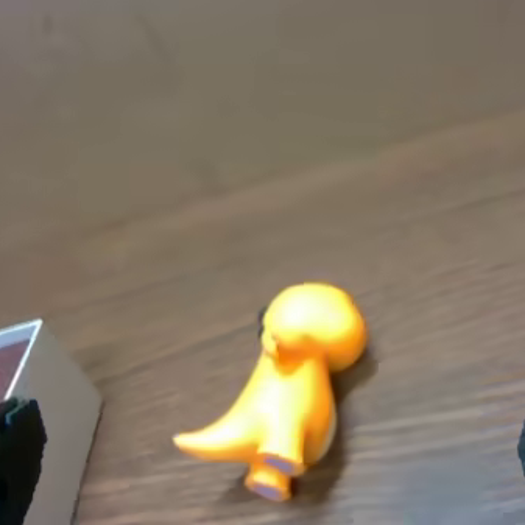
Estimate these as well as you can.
| lateral correction for the orange dinosaur seen at (282, 393) (cm; use signs: + is right) | 0.4 |
| the orange dinosaur seen at (282, 393) depth (from camera) (cm) | 27.6 |
